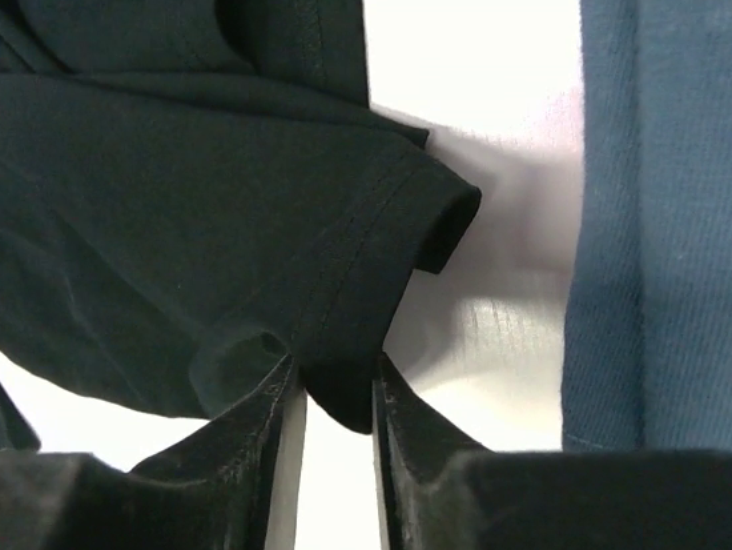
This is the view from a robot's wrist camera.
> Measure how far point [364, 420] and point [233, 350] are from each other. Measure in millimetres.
56 mm.
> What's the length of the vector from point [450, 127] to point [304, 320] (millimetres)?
70 mm.
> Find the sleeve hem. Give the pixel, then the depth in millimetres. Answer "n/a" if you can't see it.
[369, 265], 140 mm
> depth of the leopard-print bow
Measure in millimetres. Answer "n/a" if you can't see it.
n/a
